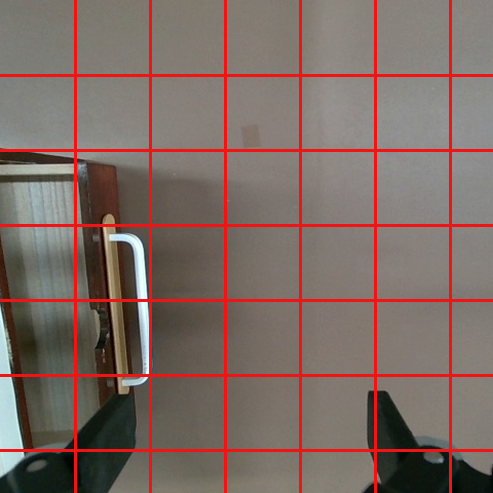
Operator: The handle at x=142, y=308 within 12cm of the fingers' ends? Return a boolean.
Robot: false
